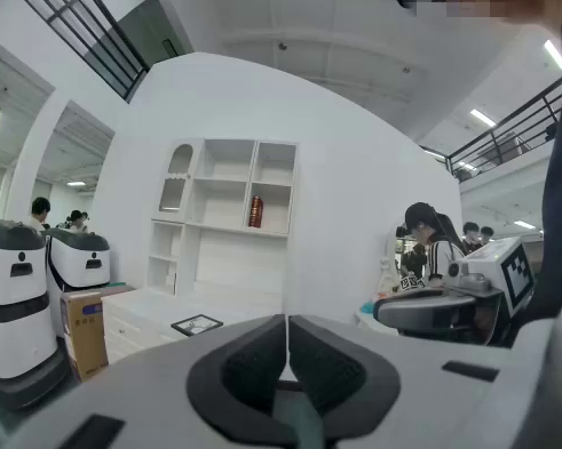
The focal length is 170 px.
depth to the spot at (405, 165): 138 centimeters
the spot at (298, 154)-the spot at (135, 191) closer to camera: the spot at (298, 154)
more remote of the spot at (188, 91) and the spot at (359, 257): the spot at (188, 91)
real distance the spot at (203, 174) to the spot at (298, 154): 72 centimeters
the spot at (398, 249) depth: 122 centimeters
